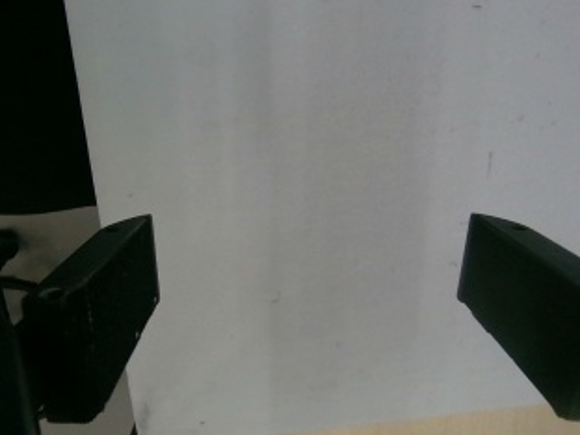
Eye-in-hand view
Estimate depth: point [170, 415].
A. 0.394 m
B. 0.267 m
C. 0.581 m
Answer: B
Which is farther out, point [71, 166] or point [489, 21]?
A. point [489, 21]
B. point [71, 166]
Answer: B
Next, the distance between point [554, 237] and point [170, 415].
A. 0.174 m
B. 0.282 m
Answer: B
